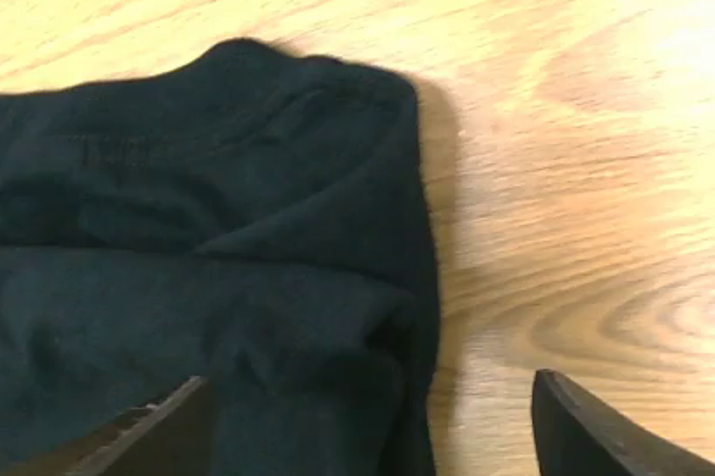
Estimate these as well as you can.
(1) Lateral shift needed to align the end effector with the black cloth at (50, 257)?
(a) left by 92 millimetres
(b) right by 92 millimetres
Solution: a
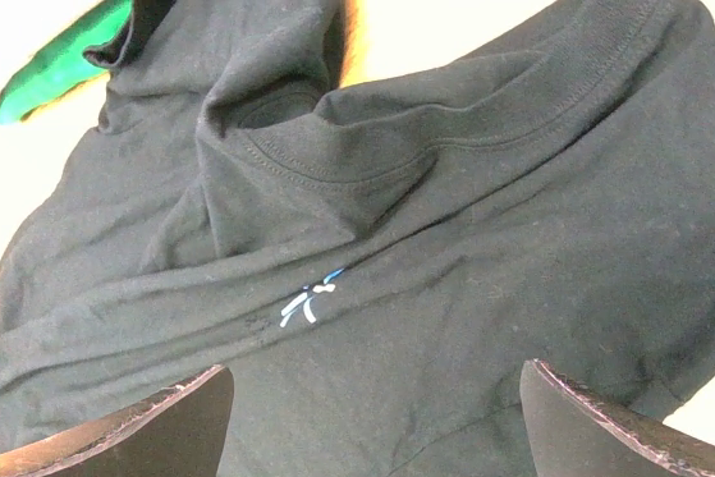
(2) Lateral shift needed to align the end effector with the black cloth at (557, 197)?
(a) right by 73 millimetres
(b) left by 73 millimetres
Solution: a
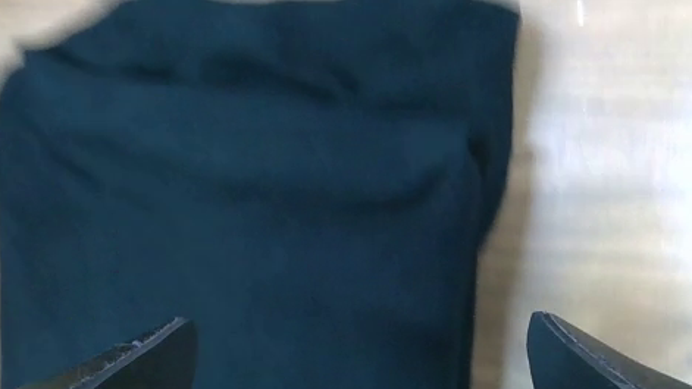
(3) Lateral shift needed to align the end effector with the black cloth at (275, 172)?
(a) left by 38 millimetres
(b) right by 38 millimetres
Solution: a
